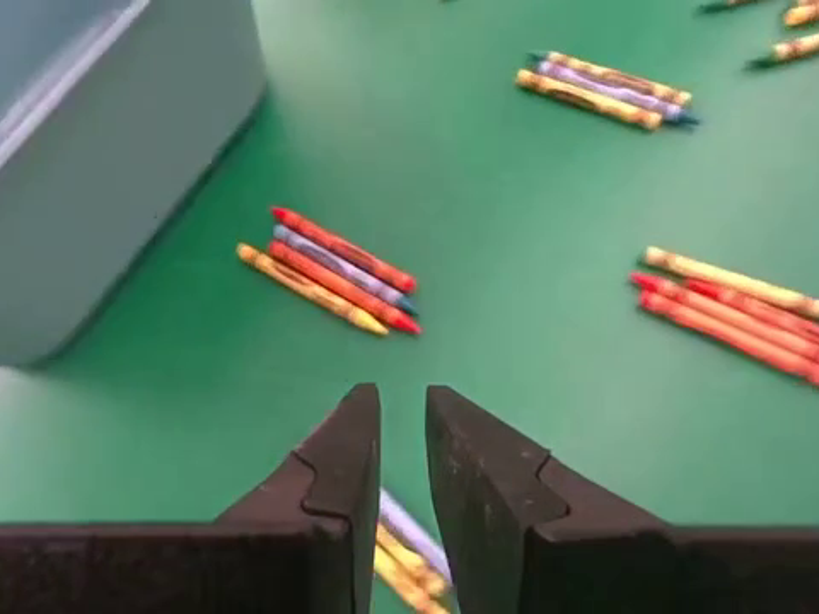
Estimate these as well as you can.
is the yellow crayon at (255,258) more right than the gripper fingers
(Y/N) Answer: N
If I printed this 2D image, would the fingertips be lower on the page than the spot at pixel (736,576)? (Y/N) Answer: N.
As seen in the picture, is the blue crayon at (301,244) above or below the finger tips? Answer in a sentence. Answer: In the picture, the blue crayon at (301,244) is above the finger tips.
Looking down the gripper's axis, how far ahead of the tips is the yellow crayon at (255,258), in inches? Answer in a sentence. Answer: Ignoring sideways offset, the yellow crayon at (255,258) is ahead of the fingertips along the tool axis by 7.7in.
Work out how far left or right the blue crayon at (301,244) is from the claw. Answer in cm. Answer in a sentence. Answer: The horizontal offset in the image from the tool tip to the blue crayon at (301,244) is 3.9cm left.
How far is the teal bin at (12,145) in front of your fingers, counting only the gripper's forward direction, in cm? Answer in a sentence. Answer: The along-axis distance from the fingertips to the teal bin at (12,145) works out to 11.3cm.
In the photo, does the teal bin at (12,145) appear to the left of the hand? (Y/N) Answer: Y
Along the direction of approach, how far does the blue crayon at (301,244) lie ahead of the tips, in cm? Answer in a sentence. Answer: Ignoring sideways offset, the blue crayon at (301,244) is ahead of the fingertips along the tool axis by 19.6cm.
